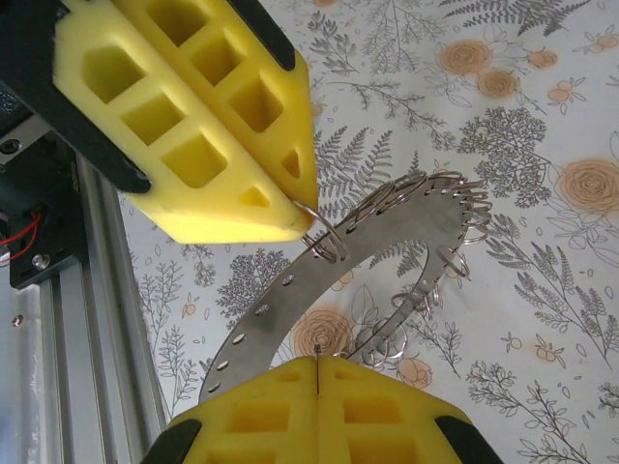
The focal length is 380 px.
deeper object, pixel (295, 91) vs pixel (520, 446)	Pixel (520, 446)
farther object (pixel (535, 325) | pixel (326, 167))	Pixel (326, 167)
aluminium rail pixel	(87, 319)
